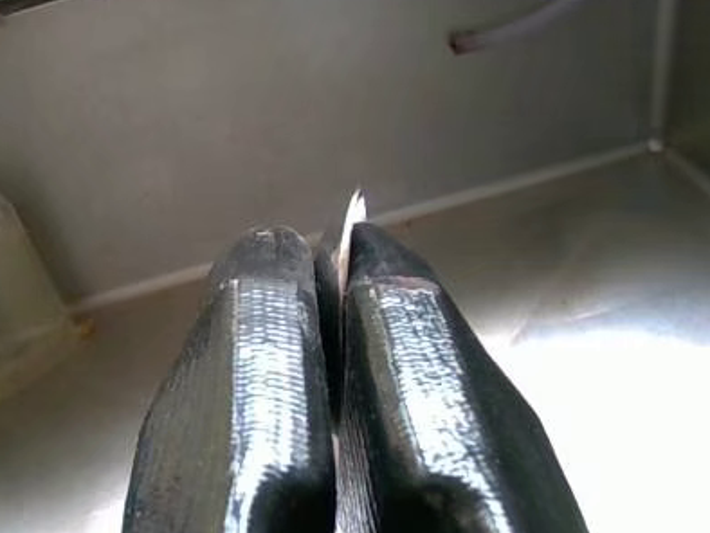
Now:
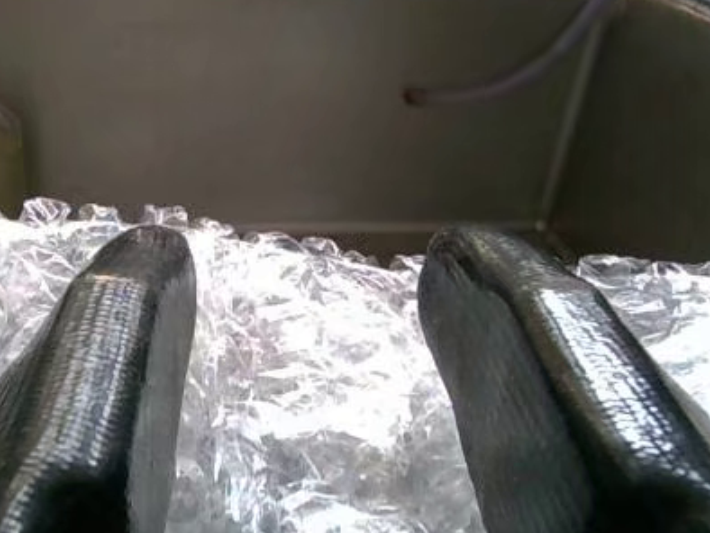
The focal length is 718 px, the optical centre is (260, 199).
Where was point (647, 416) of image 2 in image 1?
on the gripper
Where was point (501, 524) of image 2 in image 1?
on the gripper
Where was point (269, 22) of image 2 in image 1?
[262, 6]
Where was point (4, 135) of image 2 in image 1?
[0, 226]
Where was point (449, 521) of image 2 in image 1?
out of view
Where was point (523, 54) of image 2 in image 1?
out of view
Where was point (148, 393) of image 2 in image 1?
on the gripper
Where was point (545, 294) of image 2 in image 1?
on the gripper
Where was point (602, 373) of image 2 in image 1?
on the gripper
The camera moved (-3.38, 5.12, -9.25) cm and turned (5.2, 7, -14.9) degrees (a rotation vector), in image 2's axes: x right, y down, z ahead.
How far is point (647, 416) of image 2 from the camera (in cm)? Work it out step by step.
Match in image 1: it moves with the camera, so can't triangulate
Depth ~ 5.9 cm
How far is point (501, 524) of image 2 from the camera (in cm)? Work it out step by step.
Match in image 1: it moves with the camera, so can't triangulate
Depth ~ 8.5 cm
